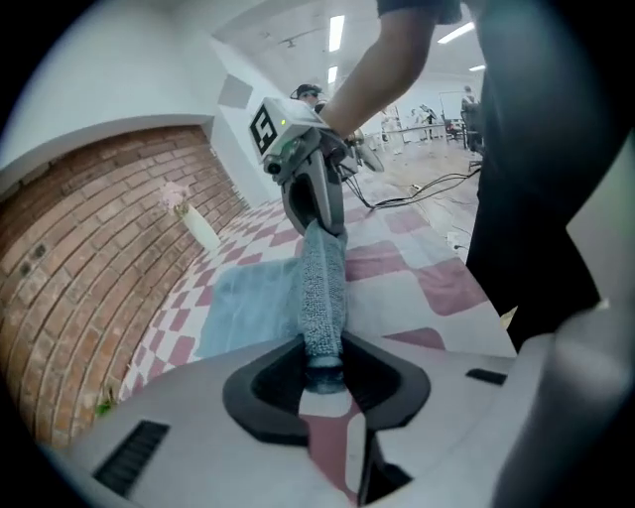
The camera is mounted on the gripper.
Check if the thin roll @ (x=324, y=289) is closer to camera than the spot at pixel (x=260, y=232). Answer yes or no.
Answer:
yes
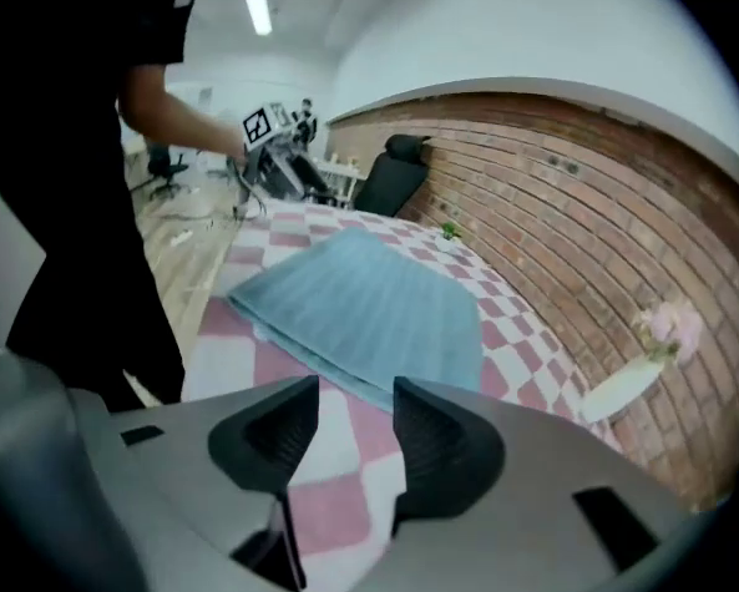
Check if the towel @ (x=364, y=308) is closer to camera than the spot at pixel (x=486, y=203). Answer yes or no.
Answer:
yes
